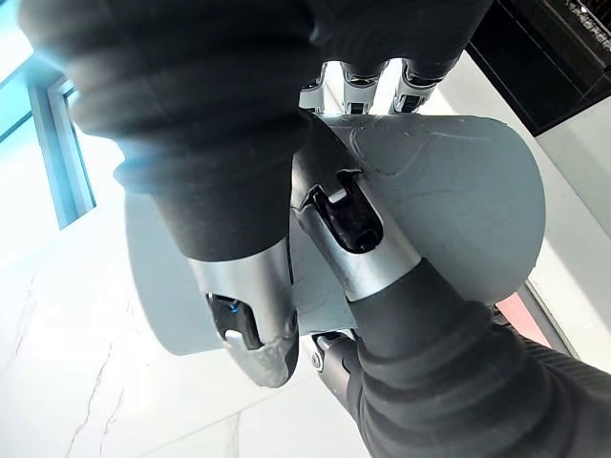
Q1. Depth reading at point <437, 278>, in inches?
A1. About 3.0 inches

Q2. Depth reading at the cup @ <457, 201>, in inches?
A2. About 3.6 inches

Q3. Depth reading at point <317, 218>, in inches?
A3. About 2.8 inches

Q4. Depth reading at point <507, 251>, in inches?
A4. About 3.9 inches

Q5. Depth reading at point <424, 415>, in inches?
A5. About 3.0 inches

Q6. Depth reading at point <503, 208>, in inches?
A6. About 3.8 inches

